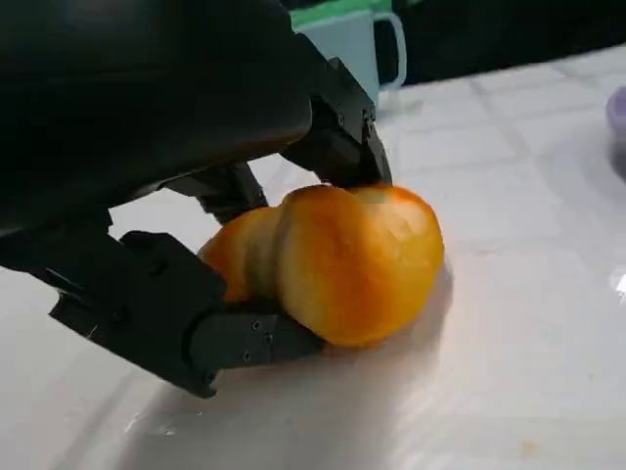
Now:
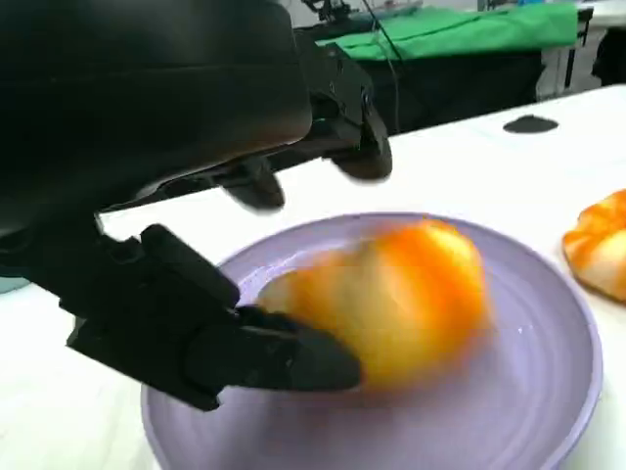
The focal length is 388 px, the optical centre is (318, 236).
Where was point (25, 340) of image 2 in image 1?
[402, 160]
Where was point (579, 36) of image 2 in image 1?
out of view
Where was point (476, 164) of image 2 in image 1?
out of view
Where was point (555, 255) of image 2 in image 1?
out of view
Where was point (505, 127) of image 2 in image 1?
out of view
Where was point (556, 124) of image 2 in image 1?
out of view
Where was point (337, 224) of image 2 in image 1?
out of view
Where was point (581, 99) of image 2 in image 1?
out of view
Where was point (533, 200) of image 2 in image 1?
out of view
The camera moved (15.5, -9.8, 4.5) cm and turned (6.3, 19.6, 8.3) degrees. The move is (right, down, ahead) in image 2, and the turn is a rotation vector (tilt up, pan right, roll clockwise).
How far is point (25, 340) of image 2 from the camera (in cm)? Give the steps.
In image 1: (402, 160)
Lens distortion: small
Without the rotation = (402, 160) rotated by (-6.3, -19.6, -8.3) degrees = (259, 203)
Disparity in x = 259 − 25 = 234 px
Pixels from centre = 259 − 318 = -59 px
Depth = (focal length × move right − pixels from centre × move ahead) ÷ disparity = (388 × 15.5 − (-59) × 4.5) ÷ 234 = (6014 − (-265.5)) ÷ 234 = 6279.5 ÷ 234 = 26.8 cm
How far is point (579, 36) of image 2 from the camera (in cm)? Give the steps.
In image 1: out of view, so can't triangulate
Estimated depth ≈ 67.2 cm
